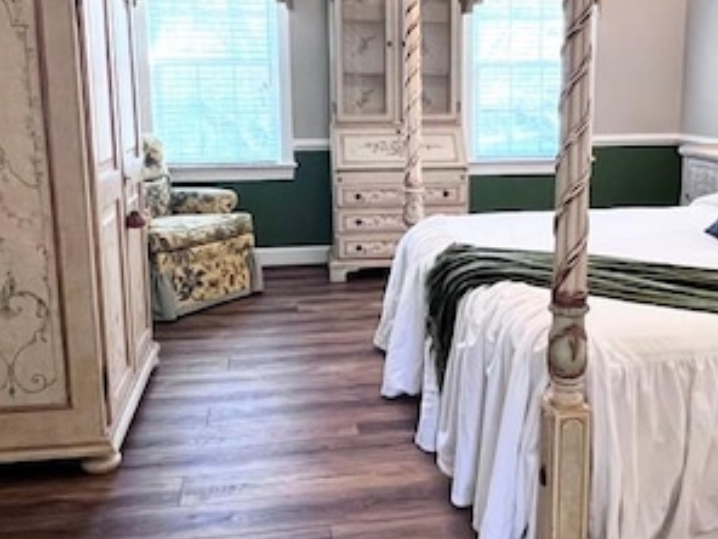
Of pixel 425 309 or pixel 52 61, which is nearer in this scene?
pixel 52 61

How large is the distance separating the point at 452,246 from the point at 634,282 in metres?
0.80

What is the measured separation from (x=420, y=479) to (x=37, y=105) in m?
1.76

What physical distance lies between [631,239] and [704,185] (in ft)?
7.08

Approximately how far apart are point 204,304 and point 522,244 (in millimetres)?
2353

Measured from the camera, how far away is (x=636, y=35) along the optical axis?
19.0ft

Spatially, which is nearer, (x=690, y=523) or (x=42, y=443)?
(x=690, y=523)

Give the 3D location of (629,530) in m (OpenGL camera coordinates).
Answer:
(0.71, -0.67, -2.11)

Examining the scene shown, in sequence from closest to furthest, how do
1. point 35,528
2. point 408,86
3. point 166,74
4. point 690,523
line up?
point 690,523, point 35,528, point 408,86, point 166,74

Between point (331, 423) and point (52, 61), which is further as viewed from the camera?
point (331, 423)

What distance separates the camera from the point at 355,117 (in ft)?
18.2

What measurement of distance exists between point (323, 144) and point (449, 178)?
0.94 meters

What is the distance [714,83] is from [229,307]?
11.7ft

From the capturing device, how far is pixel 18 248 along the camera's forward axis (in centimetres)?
282

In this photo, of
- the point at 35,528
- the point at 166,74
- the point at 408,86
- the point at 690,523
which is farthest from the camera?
the point at 166,74

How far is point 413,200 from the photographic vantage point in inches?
158

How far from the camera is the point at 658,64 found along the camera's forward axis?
5844 mm

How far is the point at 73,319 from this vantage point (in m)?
2.90

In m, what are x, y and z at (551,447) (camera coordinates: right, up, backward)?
(0.48, -0.43, -2.00)

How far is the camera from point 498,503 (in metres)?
2.26

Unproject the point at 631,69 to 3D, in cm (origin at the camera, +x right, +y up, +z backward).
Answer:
(201, 147, -583)

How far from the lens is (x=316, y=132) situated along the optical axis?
581 centimetres

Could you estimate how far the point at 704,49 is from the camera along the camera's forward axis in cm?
553
